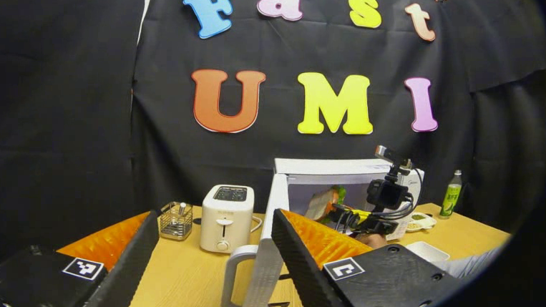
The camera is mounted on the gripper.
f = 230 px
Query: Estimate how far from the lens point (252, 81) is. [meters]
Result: Around 0.874 m
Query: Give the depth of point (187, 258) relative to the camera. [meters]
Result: Around 0.446 m
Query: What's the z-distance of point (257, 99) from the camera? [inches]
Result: Around 34.7 in
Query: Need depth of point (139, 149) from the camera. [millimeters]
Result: Around 823 mm
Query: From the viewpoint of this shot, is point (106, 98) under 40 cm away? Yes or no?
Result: No
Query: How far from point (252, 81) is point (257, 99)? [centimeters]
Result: Around 8.7 cm
